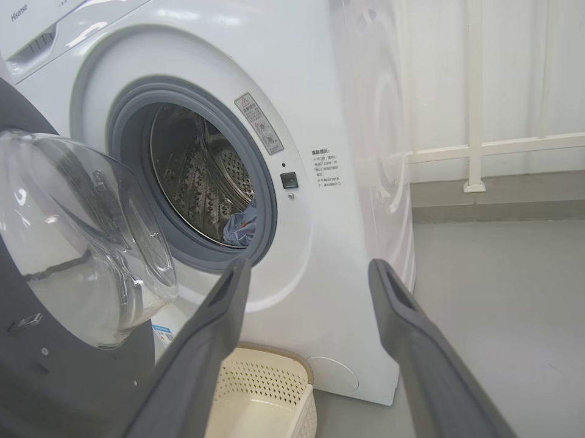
What's the front-to-back distance from the point at [66, 148] to the cream basket at [258, 395], relative to the camera? Tell me briefly. -> The cream basket at [258, 395] sits 0.251 m further back.
From the camera's point of view, is the white washing machine at [338, 256] or the point at [500, 319] farther away? Tell me briefly. -> Looks like the point at [500, 319].
Along the viewing direction, how far away is the white railing at [521, 146]? Tell me briefly. -> About 1.097 m from the camera.
Compared with the point at [570, 212], is the point at [440, 159] closer to the camera? Return a boolean. -> False
